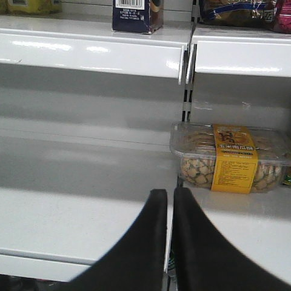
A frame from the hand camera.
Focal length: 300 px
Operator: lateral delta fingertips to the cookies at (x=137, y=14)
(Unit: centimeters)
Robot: 3.0 centimeters to the left
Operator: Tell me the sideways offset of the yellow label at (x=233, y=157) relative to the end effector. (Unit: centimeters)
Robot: 11.7 centimeters to the right
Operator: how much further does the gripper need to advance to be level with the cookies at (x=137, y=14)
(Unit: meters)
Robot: 0.242 meters
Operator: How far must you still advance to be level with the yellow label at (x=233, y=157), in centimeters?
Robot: 37.5 centimeters
